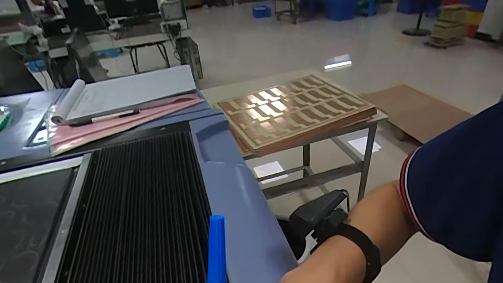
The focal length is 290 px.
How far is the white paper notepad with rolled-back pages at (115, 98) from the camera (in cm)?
68.0
